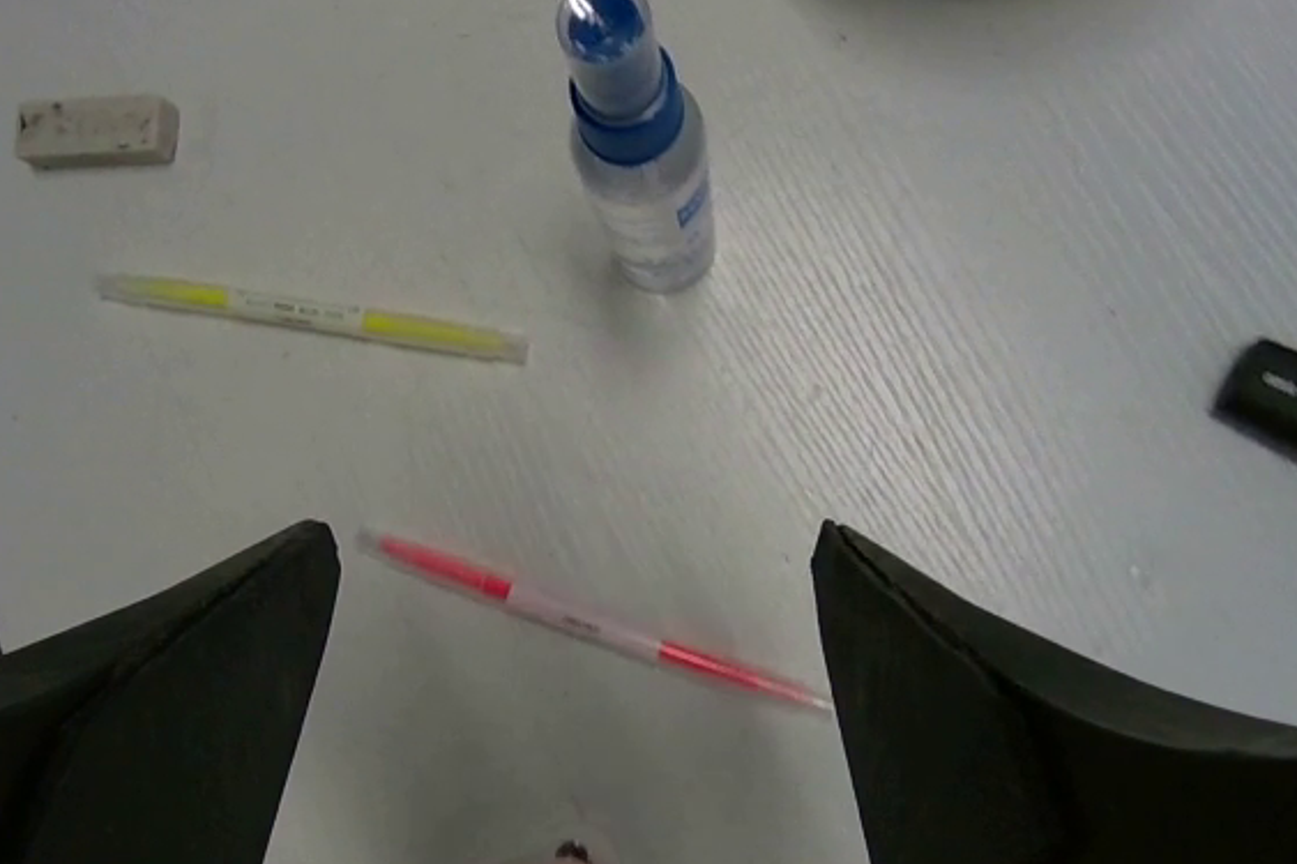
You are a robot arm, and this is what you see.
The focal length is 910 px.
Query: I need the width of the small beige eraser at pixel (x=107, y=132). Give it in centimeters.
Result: 2.3
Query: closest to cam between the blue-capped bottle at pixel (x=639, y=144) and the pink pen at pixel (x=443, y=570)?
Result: blue-capped bottle
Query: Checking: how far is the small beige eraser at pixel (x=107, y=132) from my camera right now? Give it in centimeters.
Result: 30.6
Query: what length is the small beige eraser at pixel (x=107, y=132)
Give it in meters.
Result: 0.057
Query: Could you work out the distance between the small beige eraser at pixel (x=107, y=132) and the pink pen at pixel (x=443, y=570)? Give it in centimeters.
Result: 19.1
